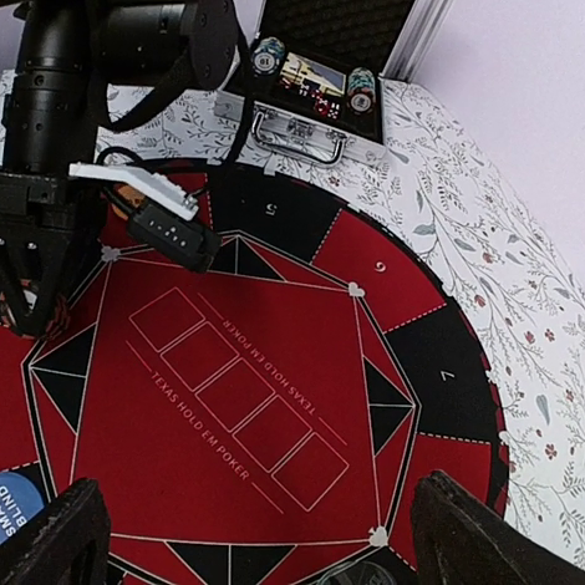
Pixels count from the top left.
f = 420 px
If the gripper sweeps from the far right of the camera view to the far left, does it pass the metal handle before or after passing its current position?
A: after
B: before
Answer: B
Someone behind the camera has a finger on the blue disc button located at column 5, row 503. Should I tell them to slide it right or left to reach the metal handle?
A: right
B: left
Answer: A
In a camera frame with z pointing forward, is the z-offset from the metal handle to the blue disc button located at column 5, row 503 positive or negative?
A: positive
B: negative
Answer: B
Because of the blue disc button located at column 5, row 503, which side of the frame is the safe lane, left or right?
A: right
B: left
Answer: A
